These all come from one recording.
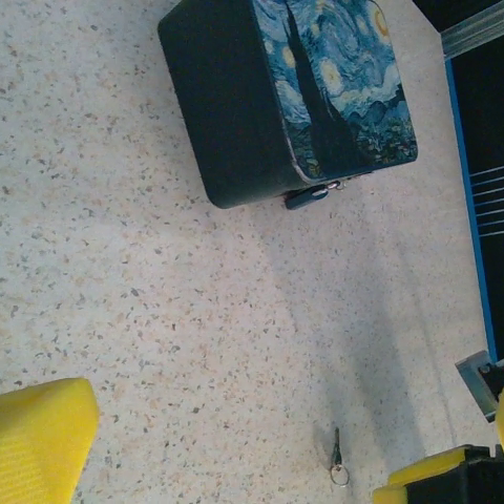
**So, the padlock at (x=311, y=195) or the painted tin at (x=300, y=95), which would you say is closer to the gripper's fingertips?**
The painted tin.

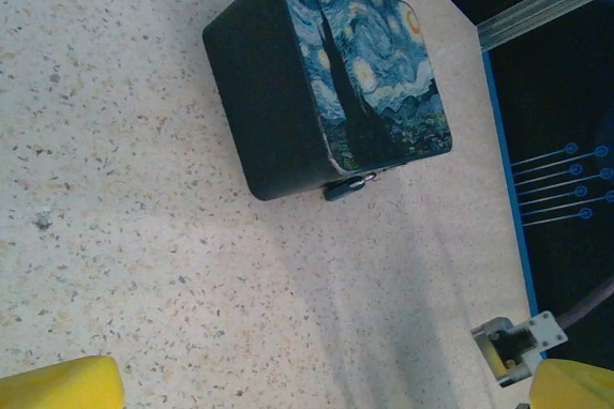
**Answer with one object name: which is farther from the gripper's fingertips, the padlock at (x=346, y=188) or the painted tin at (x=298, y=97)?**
The padlock.

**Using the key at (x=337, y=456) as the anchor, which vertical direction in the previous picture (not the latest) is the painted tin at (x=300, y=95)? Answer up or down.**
Up.

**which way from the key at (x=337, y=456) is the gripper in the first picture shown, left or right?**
Left.

